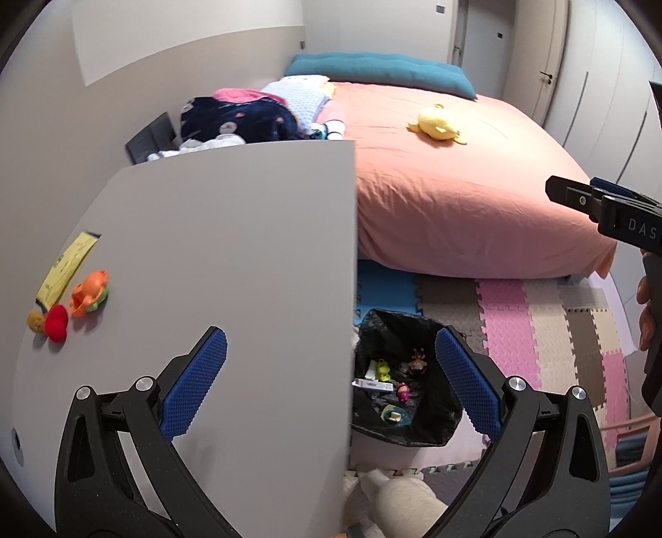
For point 164,322 and point 494,283, whose distance to the camera is larger? Answer: point 494,283
How far is it from point 240,257 over to point 282,456? No need to be exact. Answer: 172 mm
Tell which is farther away: point 240,257 or point 453,113. Answer: point 453,113
